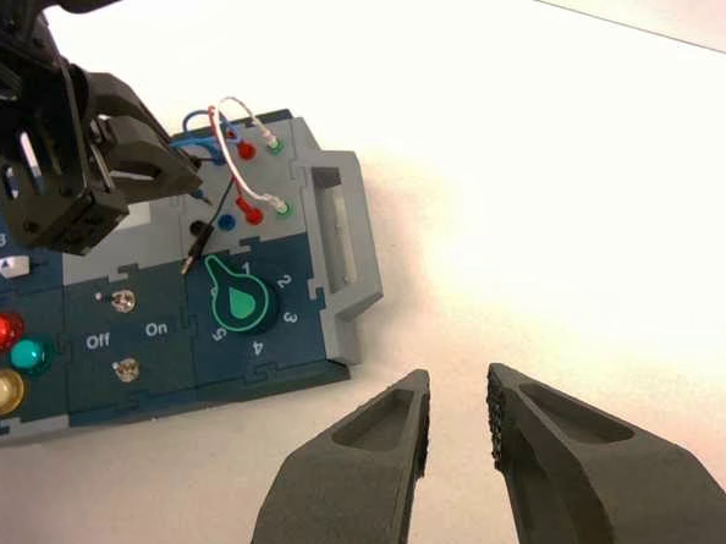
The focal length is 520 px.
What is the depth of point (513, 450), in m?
0.118
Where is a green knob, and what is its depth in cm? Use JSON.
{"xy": [31, 357], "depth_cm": 38.7}
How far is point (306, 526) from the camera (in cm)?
6.9
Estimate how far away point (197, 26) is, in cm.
55.5
